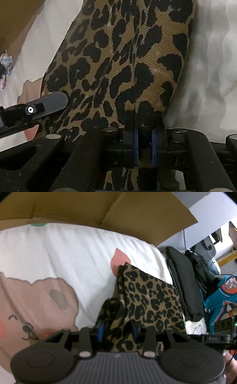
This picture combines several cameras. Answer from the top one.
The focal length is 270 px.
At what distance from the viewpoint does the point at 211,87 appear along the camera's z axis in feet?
0.509

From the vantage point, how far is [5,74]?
0.769 m

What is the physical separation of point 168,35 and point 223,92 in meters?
0.050

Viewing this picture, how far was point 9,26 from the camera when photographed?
2.235 ft

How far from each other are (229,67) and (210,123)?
0.036 metres

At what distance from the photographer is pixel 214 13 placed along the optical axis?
0.162m

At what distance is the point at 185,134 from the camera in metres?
0.102

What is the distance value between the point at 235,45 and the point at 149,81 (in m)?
0.061

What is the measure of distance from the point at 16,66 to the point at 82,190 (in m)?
0.604

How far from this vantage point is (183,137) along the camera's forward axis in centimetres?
10.3

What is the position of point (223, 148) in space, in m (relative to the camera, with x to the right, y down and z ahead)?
(0.037, 0.020, 0.088)

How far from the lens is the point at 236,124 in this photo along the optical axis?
5.47 inches

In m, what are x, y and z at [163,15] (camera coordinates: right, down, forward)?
(0.023, -0.042, 0.131)

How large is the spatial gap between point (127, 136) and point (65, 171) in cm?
3.9

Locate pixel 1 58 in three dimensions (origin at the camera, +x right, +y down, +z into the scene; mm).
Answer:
(-398, -113, 822)

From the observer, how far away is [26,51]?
54.1 centimetres

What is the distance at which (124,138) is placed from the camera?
10.5cm
